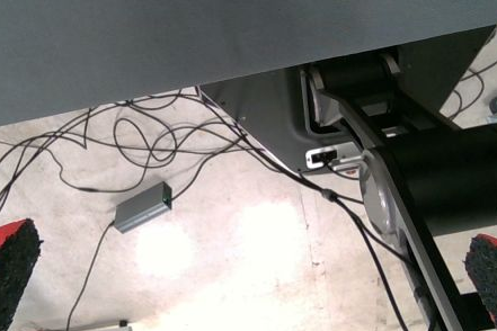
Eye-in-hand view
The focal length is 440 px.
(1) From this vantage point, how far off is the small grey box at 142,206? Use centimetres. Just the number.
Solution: 131.7
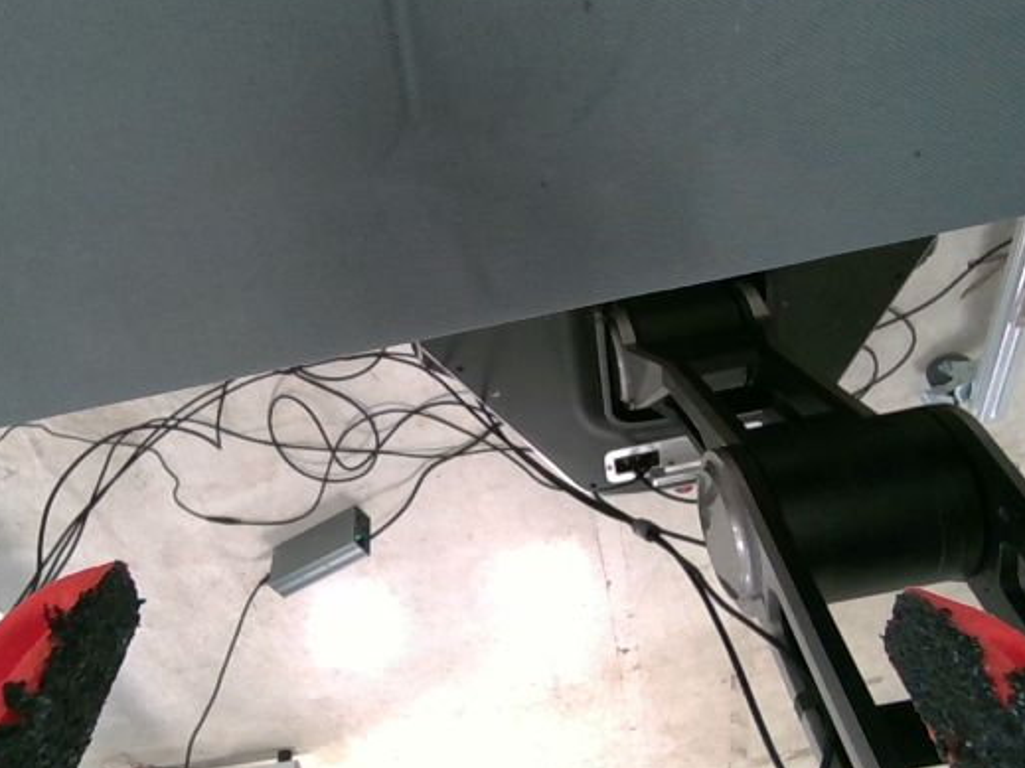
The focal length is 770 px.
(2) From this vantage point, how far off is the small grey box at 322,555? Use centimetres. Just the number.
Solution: 130.4
